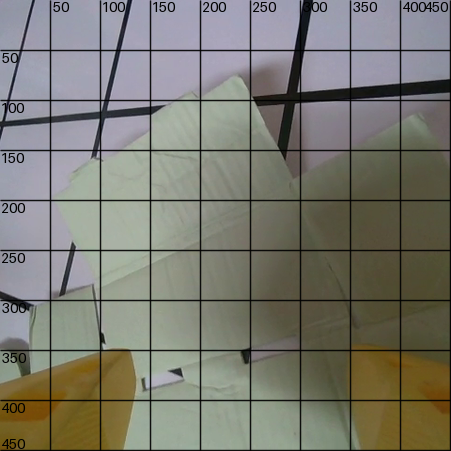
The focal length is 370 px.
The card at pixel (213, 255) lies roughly 5 centimeters from the fingertips.
